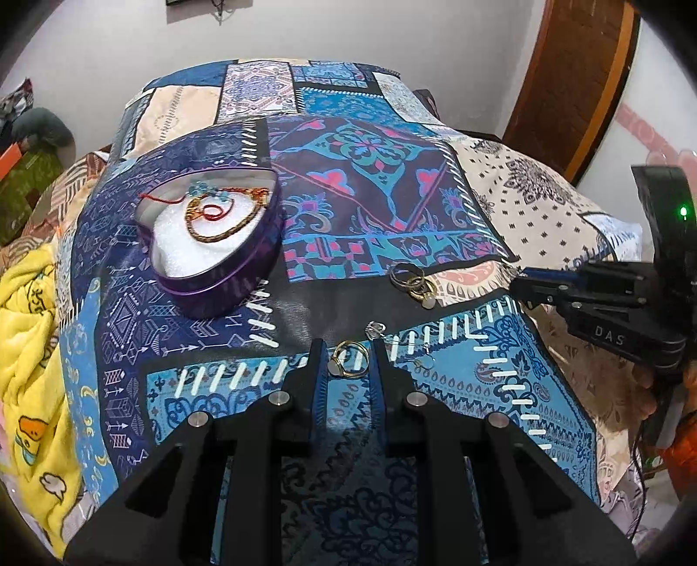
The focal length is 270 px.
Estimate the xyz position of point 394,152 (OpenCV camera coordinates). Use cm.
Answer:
(4.3, -12.3, 23.3)

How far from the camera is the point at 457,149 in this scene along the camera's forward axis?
10.57 inches

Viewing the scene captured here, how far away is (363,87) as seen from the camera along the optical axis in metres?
0.554

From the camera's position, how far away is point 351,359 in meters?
0.129

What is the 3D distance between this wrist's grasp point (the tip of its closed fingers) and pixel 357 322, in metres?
0.018

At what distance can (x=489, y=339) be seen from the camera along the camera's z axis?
0.142 m

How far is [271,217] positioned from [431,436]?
0.132 m

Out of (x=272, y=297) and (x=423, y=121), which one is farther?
(x=423, y=121)

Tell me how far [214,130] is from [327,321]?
0.765 feet

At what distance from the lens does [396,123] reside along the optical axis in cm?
48.2

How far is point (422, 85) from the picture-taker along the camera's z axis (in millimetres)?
1305

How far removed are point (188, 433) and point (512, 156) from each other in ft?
1.292

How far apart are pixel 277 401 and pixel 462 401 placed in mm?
93

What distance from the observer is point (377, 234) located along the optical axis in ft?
0.632

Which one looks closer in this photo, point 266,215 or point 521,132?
point 266,215

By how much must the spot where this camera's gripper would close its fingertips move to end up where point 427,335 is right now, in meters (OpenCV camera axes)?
(0.045, -0.003, 0.015)

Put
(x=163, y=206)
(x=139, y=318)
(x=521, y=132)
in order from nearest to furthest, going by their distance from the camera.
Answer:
(x=139, y=318) → (x=163, y=206) → (x=521, y=132)

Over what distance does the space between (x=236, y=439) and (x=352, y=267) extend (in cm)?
12.4

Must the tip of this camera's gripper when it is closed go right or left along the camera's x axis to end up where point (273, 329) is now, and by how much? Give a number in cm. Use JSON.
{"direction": "left", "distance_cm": 3.8}

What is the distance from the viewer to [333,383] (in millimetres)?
118

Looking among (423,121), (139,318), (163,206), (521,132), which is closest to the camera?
(139,318)

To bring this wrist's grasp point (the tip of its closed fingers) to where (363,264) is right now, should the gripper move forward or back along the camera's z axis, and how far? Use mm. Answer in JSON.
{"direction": "forward", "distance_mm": 41}

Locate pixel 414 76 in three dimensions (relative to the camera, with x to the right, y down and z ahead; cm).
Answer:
(39.2, -123.6, 124.4)

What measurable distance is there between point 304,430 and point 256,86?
2.222ft

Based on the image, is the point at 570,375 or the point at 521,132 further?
the point at 521,132

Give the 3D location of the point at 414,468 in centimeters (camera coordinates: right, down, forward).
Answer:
(2.8, 8.2, 9.4)

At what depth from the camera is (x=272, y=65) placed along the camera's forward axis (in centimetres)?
51.0
